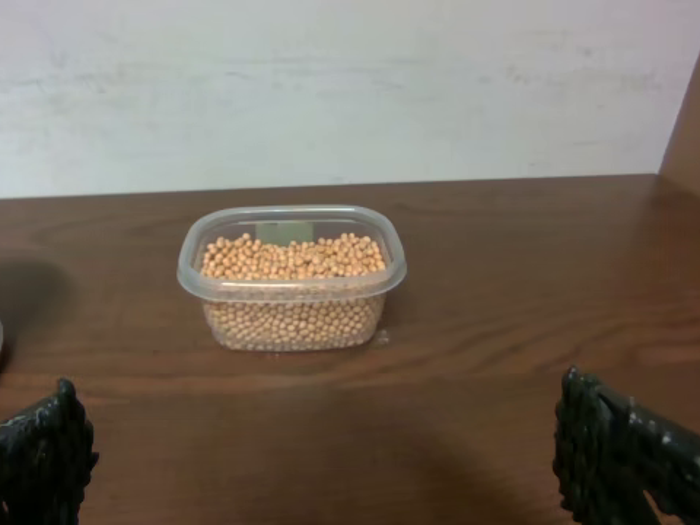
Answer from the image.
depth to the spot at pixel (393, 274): 31.8 cm
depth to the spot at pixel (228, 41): 50.8 cm
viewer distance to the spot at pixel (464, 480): 26.9 cm
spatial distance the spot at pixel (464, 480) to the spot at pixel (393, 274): 12.8 cm
